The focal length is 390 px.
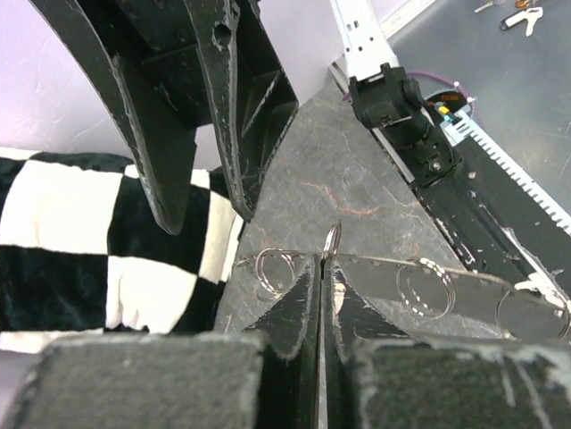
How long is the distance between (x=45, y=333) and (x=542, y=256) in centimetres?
72.7

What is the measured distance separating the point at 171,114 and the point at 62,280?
1.645 ft

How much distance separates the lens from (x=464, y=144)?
539 millimetres

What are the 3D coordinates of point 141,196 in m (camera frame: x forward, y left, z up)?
(0.668, 0.236, 0.030)

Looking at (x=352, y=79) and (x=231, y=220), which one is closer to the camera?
(x=352, y=79)

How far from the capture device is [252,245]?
72.2 cm

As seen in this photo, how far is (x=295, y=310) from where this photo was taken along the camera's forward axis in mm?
94

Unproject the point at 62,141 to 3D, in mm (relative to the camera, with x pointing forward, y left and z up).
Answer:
(798, 431, 142)

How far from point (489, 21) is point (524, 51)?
0.338 feet

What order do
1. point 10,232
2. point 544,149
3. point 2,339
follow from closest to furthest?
point 544,149
point 10,232
point 2,339

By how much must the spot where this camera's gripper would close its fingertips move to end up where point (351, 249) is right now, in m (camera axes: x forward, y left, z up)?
(0.436, -0.087, -0.035)

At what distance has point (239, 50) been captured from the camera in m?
0.198

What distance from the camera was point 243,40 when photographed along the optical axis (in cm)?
19.4

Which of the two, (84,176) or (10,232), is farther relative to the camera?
(84,176)

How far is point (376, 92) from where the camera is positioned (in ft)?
1.625

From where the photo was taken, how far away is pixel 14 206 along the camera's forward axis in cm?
60.9

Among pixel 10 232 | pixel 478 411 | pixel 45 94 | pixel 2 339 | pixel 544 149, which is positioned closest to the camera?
pixel 478 411

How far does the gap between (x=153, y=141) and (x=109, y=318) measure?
0.542m

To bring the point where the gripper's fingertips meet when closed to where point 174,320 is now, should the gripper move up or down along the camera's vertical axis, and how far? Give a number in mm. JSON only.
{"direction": "down", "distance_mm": 149}

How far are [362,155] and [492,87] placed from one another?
0.749 feet

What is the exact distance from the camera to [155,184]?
190 millimetres

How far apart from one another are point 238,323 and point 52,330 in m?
0.288

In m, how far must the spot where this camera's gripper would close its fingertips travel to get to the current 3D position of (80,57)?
0.145

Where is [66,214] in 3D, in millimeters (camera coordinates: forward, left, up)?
(630, 334, 1)

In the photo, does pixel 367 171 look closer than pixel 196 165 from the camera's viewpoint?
Yes

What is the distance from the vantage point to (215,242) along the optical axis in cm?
69.5

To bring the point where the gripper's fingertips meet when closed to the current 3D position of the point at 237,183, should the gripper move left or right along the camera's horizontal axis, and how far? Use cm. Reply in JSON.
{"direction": "left", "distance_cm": 3.6}
